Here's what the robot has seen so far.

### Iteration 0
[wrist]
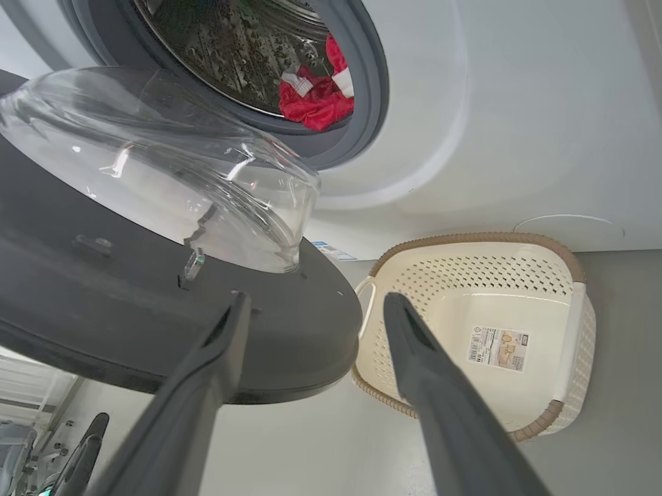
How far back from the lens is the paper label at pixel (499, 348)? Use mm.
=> about 518 millimeters
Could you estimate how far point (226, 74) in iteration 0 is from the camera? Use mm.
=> about 485 millimeters

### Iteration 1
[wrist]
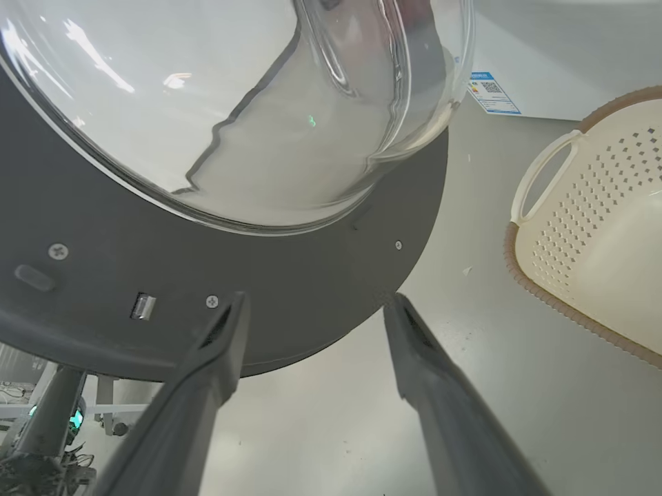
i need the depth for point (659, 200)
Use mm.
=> about 415 millimeters
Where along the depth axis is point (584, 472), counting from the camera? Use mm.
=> about 383 millimeters

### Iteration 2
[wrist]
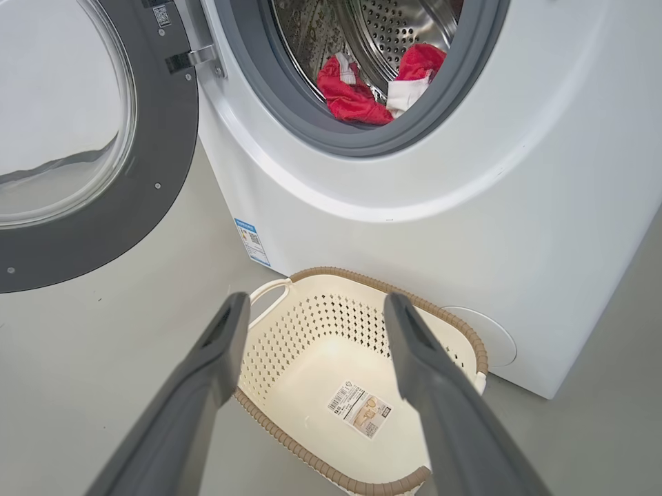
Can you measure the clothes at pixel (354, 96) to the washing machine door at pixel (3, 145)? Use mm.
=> about 426 millimeters
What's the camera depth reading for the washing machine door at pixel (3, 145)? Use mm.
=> about 350 millimeters
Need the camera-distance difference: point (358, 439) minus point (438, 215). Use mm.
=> about 71 millimeters
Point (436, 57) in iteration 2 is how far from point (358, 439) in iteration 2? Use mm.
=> about 479 millimeters
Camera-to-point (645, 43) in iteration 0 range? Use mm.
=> about 193 millimeters

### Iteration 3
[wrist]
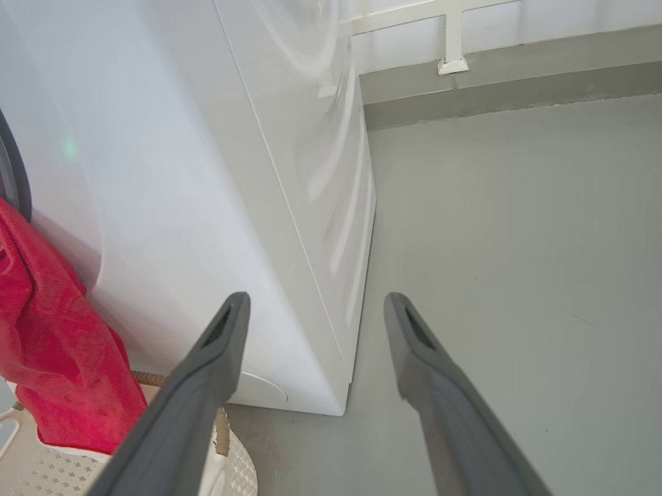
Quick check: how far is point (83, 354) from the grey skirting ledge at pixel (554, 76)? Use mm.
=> about 1016 millimeters
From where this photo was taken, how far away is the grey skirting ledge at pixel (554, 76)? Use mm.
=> about 800 millimeters
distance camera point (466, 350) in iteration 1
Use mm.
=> about 539 millimeters

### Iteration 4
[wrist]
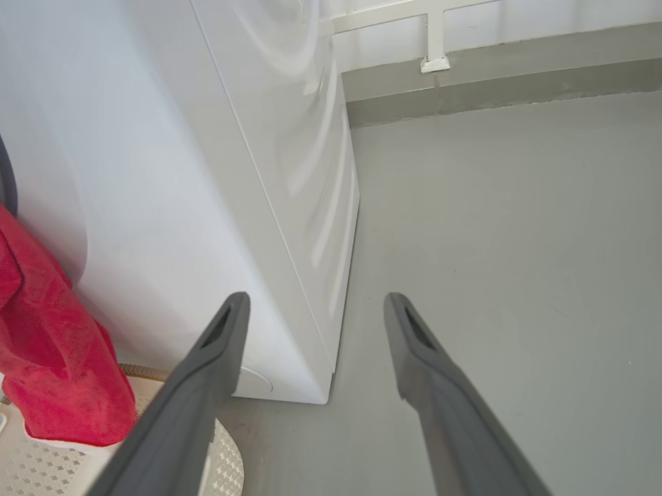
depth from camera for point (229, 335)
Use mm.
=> about 87 millimeters
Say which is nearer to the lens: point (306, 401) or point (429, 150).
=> point (306, 401)
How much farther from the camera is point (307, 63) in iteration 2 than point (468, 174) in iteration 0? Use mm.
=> 123 millimeters
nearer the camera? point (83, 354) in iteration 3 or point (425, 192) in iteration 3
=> point (83, 354) in iteration 3
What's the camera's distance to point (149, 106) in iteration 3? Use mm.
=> about 143 millimeters
